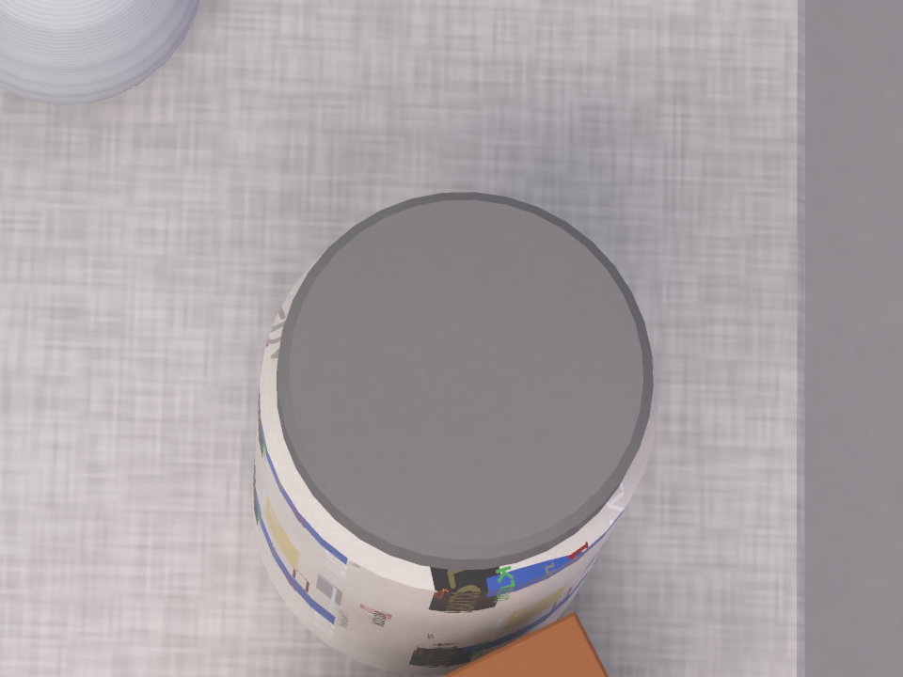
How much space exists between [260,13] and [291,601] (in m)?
0.131

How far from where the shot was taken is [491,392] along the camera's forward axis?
27.02 inches

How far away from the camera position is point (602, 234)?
0.830 metres

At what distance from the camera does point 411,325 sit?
0.688 metres

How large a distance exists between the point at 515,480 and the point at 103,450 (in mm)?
154

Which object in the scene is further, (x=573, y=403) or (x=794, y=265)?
(x=794, y=265)

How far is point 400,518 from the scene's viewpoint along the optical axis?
26.78 inches

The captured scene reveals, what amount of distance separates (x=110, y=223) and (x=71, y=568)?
2.91 inches

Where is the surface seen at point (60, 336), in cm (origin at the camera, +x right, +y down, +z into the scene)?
(-8.2, 0.0, 81.8)

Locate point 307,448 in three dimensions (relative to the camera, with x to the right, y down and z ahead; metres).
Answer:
(-0.025, 0.019, 0.682)

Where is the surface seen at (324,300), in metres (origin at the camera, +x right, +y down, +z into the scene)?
(-0.022, -0.007, 0.688)

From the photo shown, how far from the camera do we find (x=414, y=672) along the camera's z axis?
0.797 metres

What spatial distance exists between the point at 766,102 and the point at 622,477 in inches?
6.86

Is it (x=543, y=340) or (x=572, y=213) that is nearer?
(x=543, y=340)

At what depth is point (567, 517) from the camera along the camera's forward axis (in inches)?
26.86

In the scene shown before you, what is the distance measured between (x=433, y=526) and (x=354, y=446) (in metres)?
0.020

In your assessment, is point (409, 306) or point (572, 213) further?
point (572, 213)

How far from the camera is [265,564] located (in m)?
0.800

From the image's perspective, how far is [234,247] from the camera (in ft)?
2.704

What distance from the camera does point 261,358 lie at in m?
0.819
